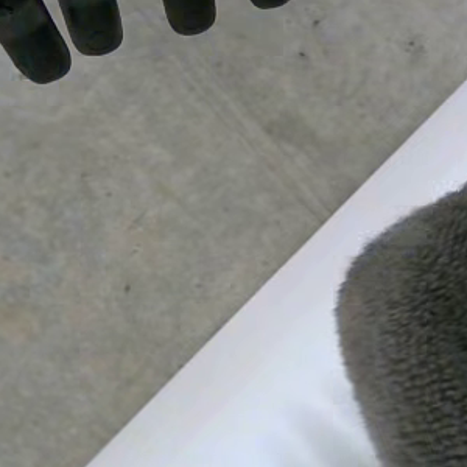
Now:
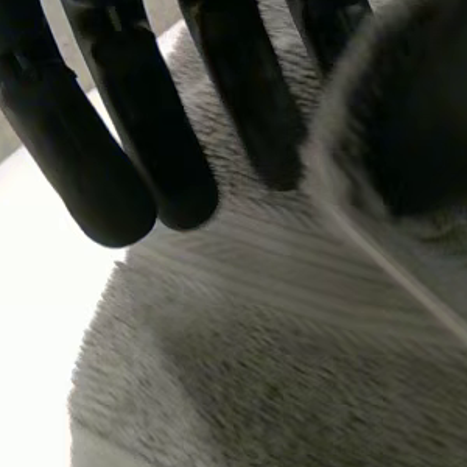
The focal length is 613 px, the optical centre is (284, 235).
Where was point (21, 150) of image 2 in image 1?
[161, 394]
